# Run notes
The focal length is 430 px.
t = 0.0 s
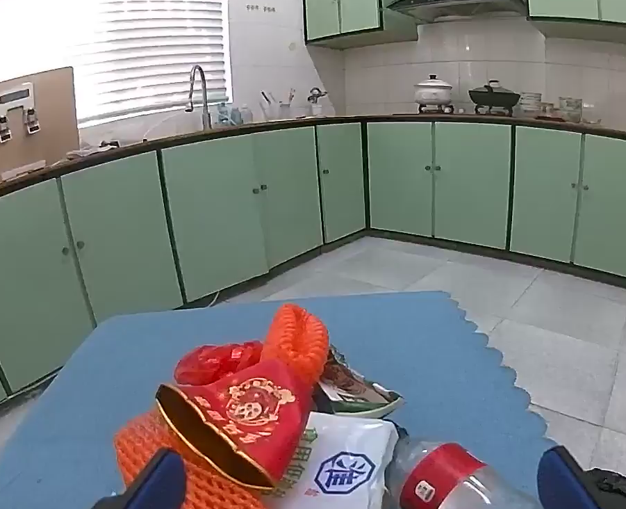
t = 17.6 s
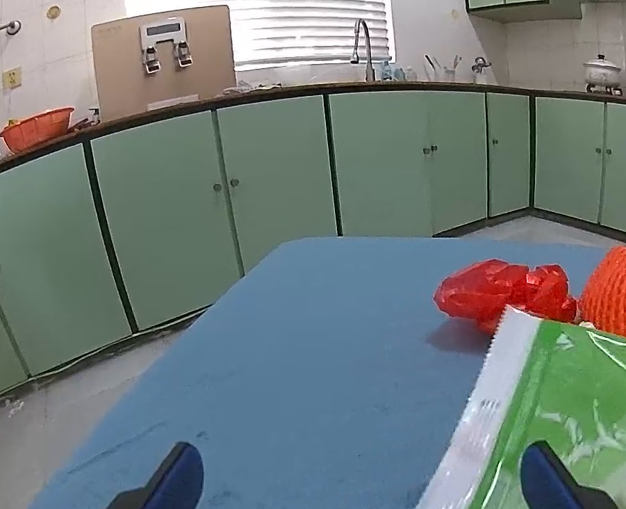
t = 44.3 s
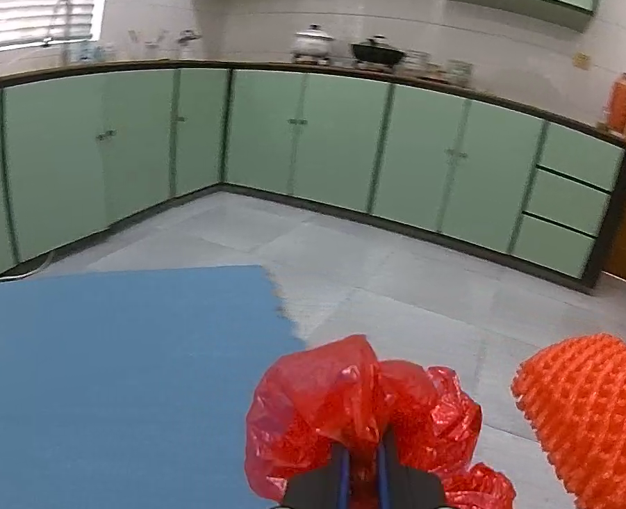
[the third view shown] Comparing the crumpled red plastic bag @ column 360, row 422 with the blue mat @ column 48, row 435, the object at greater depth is the blue mat.
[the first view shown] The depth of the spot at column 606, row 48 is 189 centimetres.
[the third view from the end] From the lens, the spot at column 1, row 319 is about 123 centimetres away.
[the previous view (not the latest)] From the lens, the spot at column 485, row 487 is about 12 centimetres away.
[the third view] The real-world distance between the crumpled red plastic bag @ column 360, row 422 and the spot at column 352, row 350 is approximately 3 centimetres.
